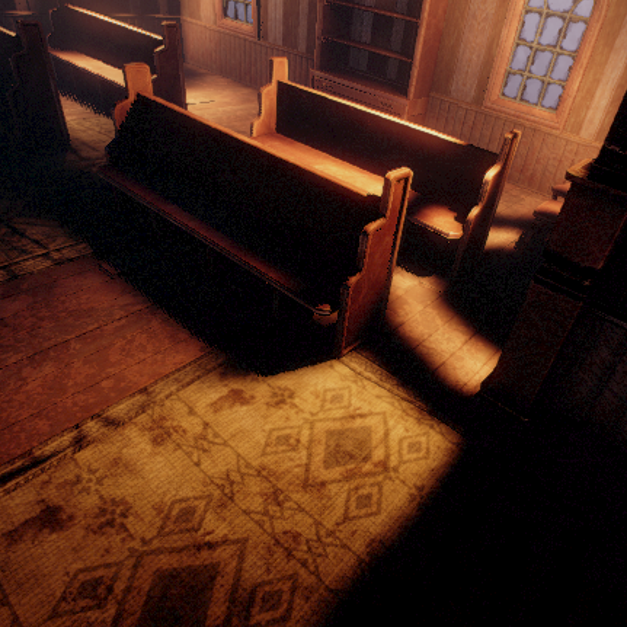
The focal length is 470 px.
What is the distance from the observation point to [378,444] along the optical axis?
2.77m

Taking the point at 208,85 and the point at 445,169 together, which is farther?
the point at 208,85

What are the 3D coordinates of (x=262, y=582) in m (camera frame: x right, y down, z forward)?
(-0.22, 1.24, 2.14)

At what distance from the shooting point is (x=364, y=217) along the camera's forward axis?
123 inches

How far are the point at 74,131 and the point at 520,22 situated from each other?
6008mm

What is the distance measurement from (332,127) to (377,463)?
3867 millimetres

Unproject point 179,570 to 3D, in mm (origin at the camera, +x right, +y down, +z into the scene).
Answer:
(-594, 1178, 2182)

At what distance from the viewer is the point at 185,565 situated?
2203 millimetres

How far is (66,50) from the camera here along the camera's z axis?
8234 millimetres

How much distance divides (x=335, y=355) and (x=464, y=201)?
215 centimetres

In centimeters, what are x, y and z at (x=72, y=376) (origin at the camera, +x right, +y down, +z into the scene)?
(-151, 41, 316)

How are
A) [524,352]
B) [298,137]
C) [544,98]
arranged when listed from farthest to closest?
1. [544,98]
2. [298,137]
3. [524,352]

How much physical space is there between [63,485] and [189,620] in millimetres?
985

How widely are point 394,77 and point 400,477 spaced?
676 cm

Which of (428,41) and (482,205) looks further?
(428,41)

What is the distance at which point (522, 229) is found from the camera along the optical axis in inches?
212

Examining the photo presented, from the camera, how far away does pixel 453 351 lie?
11.7 ft

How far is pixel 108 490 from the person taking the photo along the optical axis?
249 centimetres

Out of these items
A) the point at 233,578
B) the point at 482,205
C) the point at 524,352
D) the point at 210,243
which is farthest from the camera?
the point at 482,205

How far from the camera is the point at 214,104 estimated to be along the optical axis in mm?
8475

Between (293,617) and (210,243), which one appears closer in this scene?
(293,617)

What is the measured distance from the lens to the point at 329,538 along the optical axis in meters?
2.31

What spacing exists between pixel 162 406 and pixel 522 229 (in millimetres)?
4504
